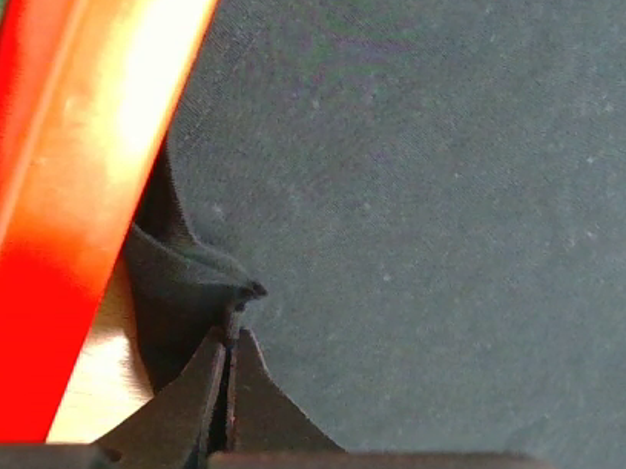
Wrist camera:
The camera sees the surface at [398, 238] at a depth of 7.5in.
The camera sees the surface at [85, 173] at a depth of 2.7in.
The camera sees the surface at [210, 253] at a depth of 6.2in.
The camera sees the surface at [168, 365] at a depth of 6.1in.
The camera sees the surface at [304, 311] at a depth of 7.2in.
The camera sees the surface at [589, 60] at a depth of 8.1in.
